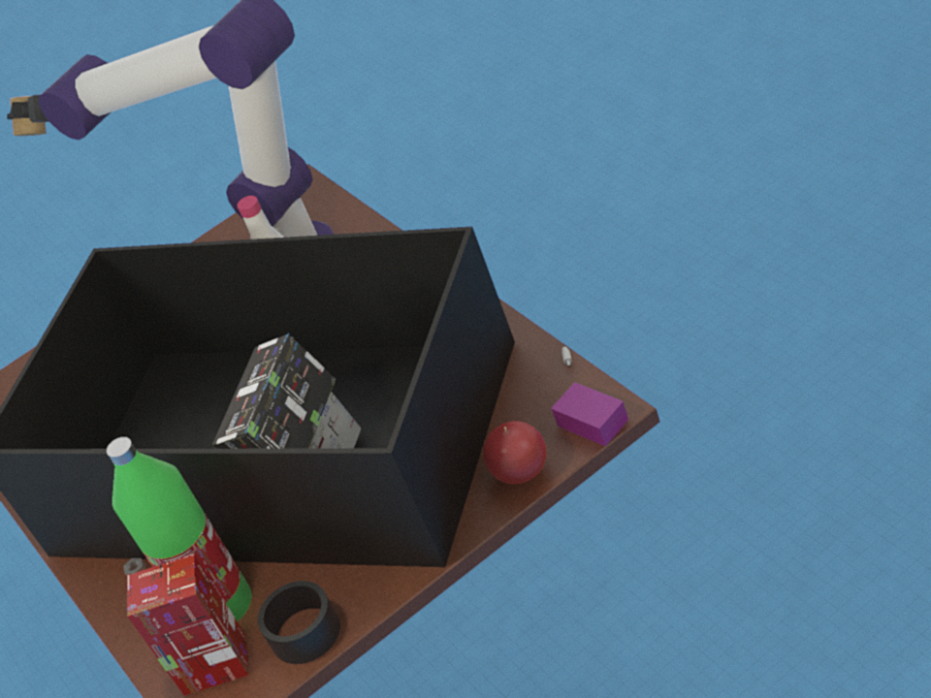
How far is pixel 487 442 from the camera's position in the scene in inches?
80.62

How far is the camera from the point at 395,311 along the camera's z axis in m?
2.272

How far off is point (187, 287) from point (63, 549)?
0.421 m

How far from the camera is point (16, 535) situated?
11.451 feet

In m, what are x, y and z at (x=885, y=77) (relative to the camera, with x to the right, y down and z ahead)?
(0.996, -0.645, 3.769)

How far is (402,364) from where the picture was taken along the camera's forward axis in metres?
2.298

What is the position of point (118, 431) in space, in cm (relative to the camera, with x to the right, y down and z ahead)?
(-51.7, 12.4, 237.1)

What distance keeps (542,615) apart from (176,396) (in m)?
0.890

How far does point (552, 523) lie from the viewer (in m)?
3.077

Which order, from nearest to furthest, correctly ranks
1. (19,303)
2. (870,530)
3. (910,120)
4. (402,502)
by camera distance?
(402,502) → (870,530) → (910,120) → (19,303)

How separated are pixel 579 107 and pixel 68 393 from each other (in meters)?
2.081

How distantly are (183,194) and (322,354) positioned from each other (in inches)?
79.78

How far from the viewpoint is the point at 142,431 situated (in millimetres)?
2356

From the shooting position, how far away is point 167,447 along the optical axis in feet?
7.594

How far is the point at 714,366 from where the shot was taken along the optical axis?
325.2 cm

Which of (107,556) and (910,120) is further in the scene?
(910,120)

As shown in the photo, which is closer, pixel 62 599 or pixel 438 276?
pixel 438 276
